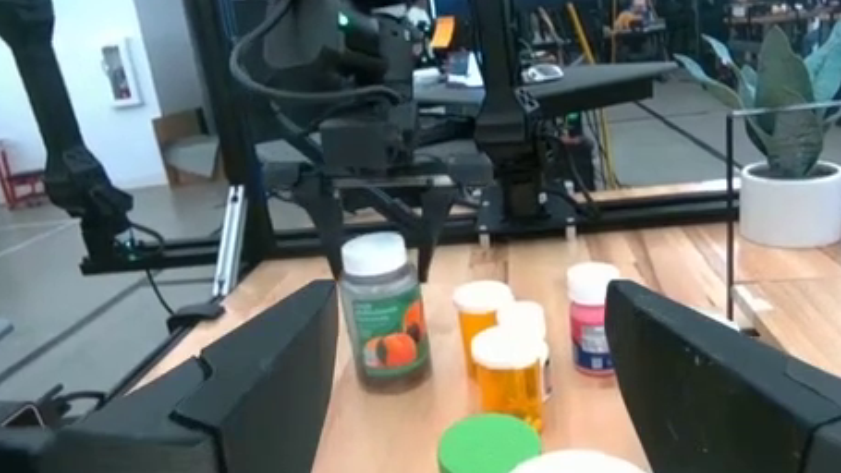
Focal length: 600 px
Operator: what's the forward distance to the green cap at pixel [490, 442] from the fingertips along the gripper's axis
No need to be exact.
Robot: 11 cm
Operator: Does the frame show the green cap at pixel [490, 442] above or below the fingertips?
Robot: Below
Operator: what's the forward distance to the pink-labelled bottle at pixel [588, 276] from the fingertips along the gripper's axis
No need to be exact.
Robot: 30 cm
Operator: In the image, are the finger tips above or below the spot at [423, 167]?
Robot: Below
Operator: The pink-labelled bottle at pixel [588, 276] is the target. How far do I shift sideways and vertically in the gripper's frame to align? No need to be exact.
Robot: Right 11 cm; down 15 cm
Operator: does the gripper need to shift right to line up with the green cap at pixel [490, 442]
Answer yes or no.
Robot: Yes
